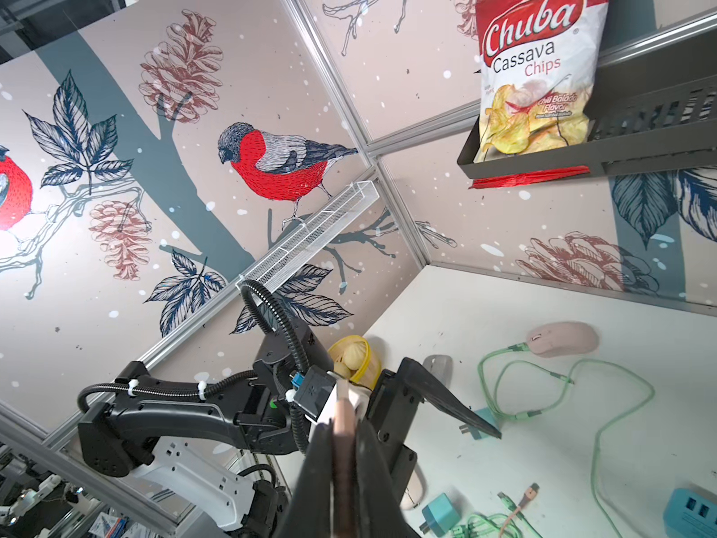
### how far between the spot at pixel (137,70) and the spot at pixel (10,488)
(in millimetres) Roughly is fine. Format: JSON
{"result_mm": 1241}

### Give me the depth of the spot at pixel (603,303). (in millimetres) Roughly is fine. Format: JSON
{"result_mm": 632}

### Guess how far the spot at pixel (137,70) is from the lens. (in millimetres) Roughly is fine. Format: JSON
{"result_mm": 618}

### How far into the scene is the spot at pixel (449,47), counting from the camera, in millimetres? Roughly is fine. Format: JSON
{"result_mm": 596}

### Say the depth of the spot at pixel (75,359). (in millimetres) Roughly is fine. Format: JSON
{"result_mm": 625}

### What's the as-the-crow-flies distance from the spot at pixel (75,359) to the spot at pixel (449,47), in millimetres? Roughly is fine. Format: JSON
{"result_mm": 987}

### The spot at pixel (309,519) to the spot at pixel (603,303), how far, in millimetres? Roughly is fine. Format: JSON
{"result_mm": 758}

